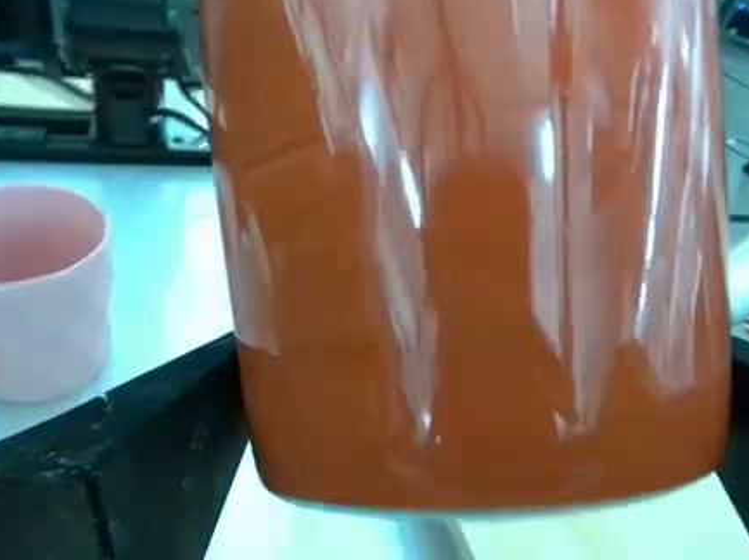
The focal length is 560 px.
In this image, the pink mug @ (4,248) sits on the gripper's left.
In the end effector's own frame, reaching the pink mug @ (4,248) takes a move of 9.1 inches left, 1.9 inches down and 7.2 inches forward.
